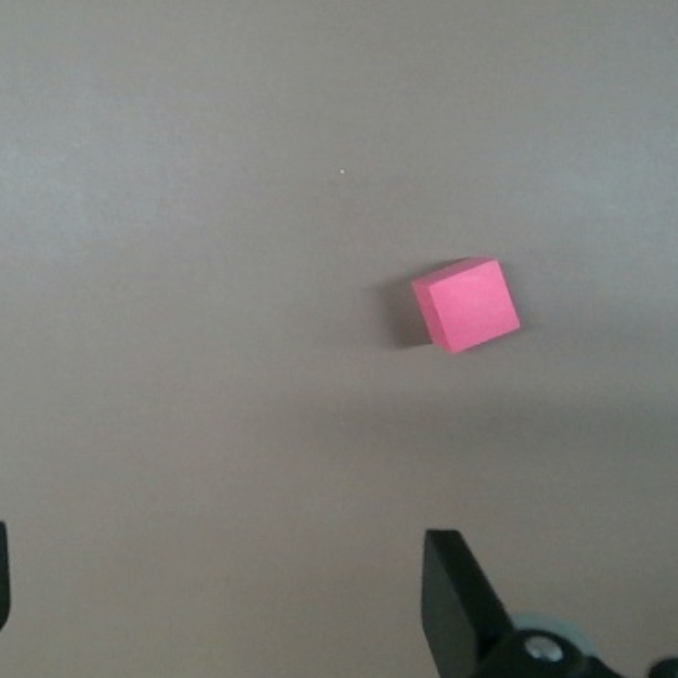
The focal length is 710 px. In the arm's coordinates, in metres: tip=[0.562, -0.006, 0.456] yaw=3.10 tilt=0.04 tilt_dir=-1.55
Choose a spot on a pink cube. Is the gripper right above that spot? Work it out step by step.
Pink cube: at (463, 297)
Spot straight below the gripper: (251, 349)
Gap right in the image: about 0.170 m
Gap up in the image: about 0.044 m
Image right, in the arm's axes = (cos(yaw), sin(yaw)) = (cos(3.10), sin(3.10)) = (-0.999, 0.042)
Image up, in the arm's axes = (-sin(yaw), cos(yaw)) = (-0.042, -0.999)
Move = gap right * image right + gap up * image up = 0.170 * (-0.999, 0.042) + 0.044 * (-0.042, -0.999) = (-0.172, -0.037) m
New position = tip + move = (0.562, -0.006) + (-0.172, -0.037) = (0.390, -0.043) m
Length of the move = sqrt((-0.172)^2 + (-0.037)^2) = 0.176 m
Lined up (within 0.02 m)? 0.176 >= 0.02, so no
